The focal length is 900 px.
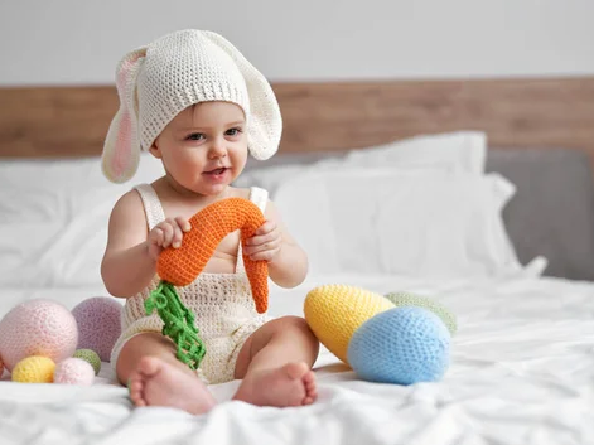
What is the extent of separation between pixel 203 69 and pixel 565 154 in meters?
1.96

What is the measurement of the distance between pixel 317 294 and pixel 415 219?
1335 mm

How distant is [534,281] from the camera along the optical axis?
2.31m

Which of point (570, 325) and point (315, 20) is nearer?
point (570, 325)

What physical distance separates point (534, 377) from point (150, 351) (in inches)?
19.5

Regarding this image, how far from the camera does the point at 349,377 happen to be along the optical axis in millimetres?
1176

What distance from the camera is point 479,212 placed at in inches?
101

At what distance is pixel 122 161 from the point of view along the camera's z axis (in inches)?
58.3

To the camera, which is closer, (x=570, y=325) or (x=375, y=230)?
(x=570, y=325)

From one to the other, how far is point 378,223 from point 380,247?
7cm

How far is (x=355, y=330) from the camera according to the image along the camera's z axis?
3.87 feet

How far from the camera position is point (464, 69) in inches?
120

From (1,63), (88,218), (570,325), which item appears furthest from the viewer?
(1,63)

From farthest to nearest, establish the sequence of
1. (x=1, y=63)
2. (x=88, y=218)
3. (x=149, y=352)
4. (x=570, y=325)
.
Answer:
1. (x=1, y=63)
2. (x=88, y=218)
3. (x=570, y=325)
4. (x=149, y=352)

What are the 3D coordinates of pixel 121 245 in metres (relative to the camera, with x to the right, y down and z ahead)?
(-0.26, 0.03, 1.33)

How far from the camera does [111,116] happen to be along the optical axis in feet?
9.43

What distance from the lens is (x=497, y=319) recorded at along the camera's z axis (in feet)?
5.84

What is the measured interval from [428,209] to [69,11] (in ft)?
4.23

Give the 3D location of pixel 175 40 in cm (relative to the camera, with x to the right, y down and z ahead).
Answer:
(-18, -28, 137)

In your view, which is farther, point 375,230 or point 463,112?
point 463,112

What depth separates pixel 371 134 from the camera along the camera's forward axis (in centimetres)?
300

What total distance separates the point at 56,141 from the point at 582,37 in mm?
1795

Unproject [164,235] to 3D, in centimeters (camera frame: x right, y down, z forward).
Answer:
(-17, 2, 115)
